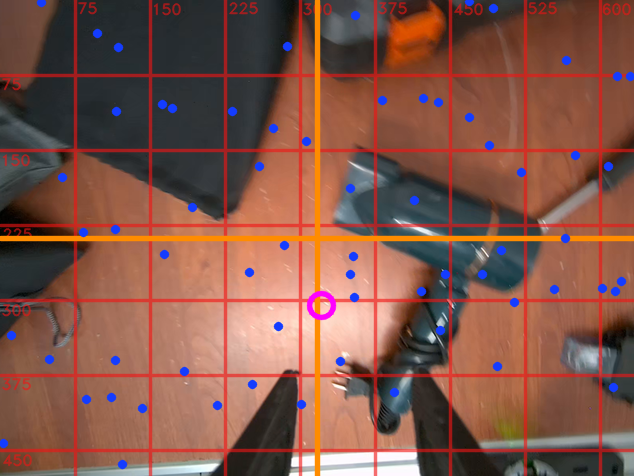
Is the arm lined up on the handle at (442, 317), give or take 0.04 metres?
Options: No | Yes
No

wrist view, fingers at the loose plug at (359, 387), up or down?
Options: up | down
down

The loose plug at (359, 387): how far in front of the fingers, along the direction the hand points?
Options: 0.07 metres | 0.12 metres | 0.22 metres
0.12 metres

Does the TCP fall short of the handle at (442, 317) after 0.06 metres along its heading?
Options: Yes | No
Yes

